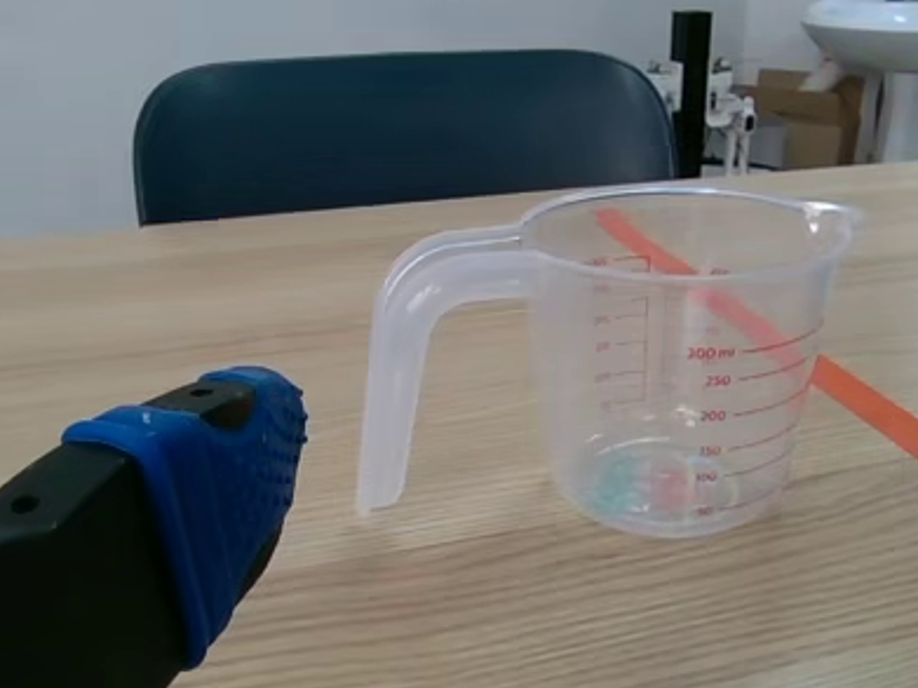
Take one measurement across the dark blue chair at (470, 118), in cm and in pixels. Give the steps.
Actual span ≈ 43.0 cm
Edges: (133, 148), (666, 102)
Span in the image = √((666 - 133)² + (148 - 102)²) = 535 px
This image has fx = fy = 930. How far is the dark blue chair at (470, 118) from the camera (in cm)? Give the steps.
Distance = focal length · actual span / span in the image = 930 · 43.0 / 535 = 74.7 cm
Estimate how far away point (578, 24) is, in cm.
176.9
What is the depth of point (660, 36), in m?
1.929
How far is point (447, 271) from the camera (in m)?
0.250
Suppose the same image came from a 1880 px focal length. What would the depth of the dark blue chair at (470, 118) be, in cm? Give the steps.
Distance = focal length · actual span / span in the image = 1880 · 43.0 / 535 = 151.1 cm
